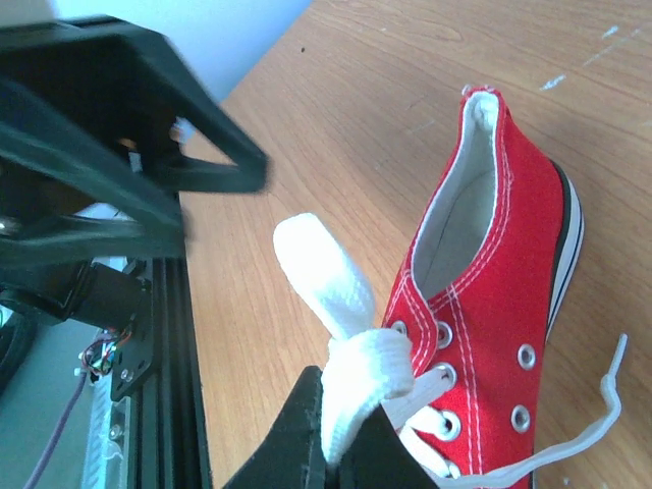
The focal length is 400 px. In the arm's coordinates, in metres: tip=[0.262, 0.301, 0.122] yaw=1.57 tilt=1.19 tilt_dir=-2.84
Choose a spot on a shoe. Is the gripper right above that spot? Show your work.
Shoe: at (451, 364)
Spot straight below the gripper: (441, 431)
Offset right in the image ≈ 0.008 m
Offset up in the image ≈ 0.021 m
Image right, in the arm's axes = (cos(yaw), sin(yaw)) = (cos(1.57), sin(1.57)) = (0.001, 1.000)
Image up, in the arm's axes = (-sin(yaw), cos(yaw)) = (-1.000, 0.001)
Move = offset right * image right + offset up * image up = 0.008 * (0.001, 1.000) + 0.021 * (-1.000, 0.001) = (-0.021, 0.008) m
Target = tip + move = (0.262, 0.301) + (-0.021, 0.008) = (0.241, 0.309) m
Length of the move = sqrt((-0.021)^2 + 0.008^2) = 0.022 m
Lined up (within 0.02 m)? 0.022 >= 0.02, so no
